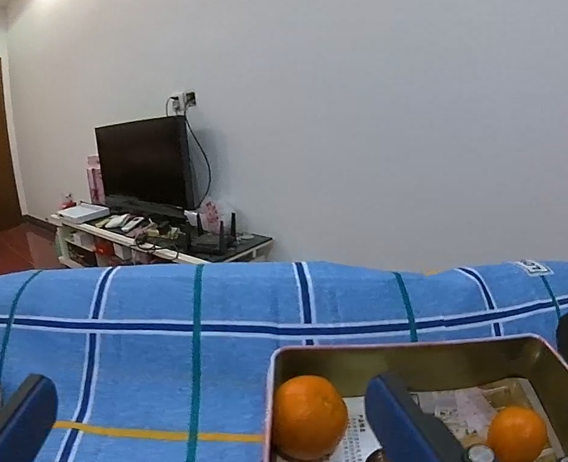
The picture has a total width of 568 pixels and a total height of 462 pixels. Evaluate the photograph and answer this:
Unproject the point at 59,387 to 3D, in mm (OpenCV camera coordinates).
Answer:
(-154, 109, 207)

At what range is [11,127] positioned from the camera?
330.8 cm

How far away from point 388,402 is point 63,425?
20.6cm

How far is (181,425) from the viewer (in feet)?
0.652

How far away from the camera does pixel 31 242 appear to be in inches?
116.33

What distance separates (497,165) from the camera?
1.025 m

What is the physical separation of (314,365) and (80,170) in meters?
2.791

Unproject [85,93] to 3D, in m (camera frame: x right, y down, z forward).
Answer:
(-1.341, -1.015, 2.217)

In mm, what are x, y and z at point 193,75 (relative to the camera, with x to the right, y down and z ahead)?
(-400, -753, 1630)

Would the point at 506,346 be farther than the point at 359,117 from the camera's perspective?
No

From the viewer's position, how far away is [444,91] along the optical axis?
106.5cm

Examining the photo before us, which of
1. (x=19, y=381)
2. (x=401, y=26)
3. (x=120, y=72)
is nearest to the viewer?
(x=19, y=381)

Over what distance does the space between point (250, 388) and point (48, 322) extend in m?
0.162

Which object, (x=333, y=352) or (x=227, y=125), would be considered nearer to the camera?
(x=333, y=352)

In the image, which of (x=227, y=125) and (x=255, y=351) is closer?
(x=255, y=351)

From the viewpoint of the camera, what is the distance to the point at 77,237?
2.007 metres

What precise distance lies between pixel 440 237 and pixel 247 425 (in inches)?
44.84

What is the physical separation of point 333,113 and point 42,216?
3300 millimetres

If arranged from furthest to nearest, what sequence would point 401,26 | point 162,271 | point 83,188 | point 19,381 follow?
1. point 83,188
2. point 401,26
3. point 162,271
4. point 19,381

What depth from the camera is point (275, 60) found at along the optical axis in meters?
1.376

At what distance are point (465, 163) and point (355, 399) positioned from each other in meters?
1.071

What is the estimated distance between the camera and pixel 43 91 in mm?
2616

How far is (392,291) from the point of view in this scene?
10.66 inches
